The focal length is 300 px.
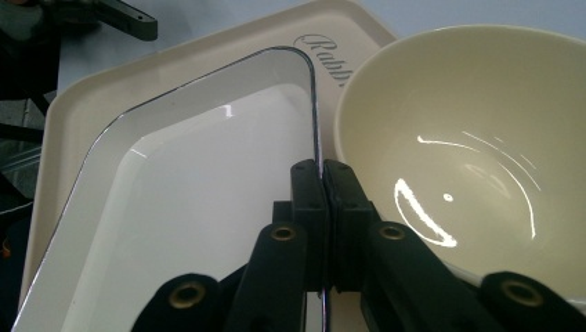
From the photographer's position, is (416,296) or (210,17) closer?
(416,296)

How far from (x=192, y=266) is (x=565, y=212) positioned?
187 millimetres

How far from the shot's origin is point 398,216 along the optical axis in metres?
0.163

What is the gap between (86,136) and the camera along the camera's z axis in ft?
0.732

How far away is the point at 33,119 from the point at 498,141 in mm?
1749

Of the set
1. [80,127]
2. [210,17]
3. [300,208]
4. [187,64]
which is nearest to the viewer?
[300,208]

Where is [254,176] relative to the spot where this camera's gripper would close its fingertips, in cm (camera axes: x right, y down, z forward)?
(-3.2, 0.0, 7.1)

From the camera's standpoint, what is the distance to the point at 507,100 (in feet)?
0.505

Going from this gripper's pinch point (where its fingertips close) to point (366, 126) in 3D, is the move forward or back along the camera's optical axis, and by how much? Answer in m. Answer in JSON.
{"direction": "forward", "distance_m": 0.041}

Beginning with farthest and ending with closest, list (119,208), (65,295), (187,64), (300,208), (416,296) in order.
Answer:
(187,64)
(119,208)
(65,295)
(300,208)
(416,296)

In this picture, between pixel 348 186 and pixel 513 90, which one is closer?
pixel 348 186

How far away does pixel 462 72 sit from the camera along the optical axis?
0.155 metres

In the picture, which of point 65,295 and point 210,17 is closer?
point 65,295

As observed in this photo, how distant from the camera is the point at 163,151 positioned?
0.683 feet

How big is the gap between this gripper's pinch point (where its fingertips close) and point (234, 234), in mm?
74

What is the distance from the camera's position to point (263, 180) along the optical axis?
0.181m

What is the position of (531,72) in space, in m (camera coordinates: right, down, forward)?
(0.112, -0.044, 0.140)

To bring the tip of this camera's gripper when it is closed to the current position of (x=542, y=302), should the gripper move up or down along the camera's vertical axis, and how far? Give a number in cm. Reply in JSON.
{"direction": "down", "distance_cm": 1.7}

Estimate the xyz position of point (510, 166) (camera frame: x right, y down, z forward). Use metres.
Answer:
(0.118, 0.000, 0.162)

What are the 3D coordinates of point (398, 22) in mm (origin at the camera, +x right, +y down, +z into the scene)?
(93, -125, 261)

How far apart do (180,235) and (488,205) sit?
0.170 meters

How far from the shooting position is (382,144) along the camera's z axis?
169 millimetres

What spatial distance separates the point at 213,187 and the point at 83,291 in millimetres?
88

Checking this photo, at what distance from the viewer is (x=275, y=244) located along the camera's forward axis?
0.218 ft

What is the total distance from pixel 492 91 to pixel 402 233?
129 mm

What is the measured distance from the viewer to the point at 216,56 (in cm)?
26.3
